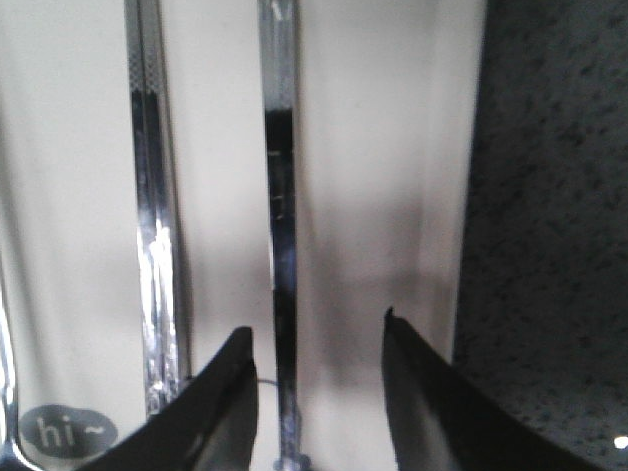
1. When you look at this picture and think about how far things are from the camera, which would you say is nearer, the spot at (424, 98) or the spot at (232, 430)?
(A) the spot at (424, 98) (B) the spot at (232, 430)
B
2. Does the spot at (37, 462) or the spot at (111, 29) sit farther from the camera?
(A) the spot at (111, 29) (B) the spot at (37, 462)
B
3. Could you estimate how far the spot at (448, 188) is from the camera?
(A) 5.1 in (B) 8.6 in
A
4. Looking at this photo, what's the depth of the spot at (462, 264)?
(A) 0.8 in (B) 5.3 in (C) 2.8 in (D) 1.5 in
B
